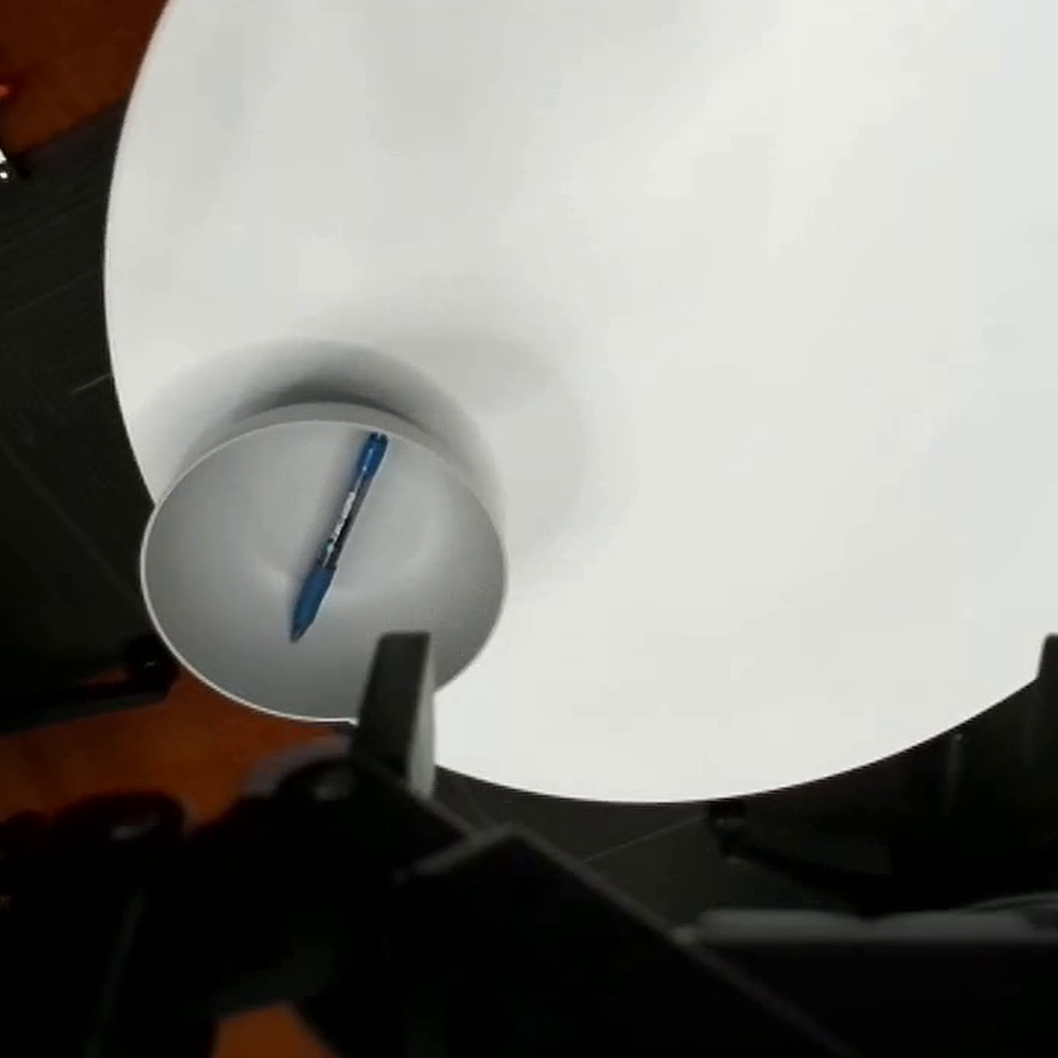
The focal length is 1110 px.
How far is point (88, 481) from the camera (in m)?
1.324
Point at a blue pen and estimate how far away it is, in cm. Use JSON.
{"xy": [334, 544], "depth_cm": 58.0}
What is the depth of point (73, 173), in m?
1.147
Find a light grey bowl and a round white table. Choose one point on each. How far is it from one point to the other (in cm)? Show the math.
Light grey bowl: at (223, 592), depth ≈ 56.6 cm
Round white table: at (829, 381), depth ≈ 56.7 cm
Offset in the image plane ≈ 32.6 cm
Depth offset = 56.7 − 56.6 = 0.1 cm
Total distance = √(offset in the image plane² + depth offset²) = √(32.6² + 0.1²) = 32.6 cm
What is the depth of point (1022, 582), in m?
0.657
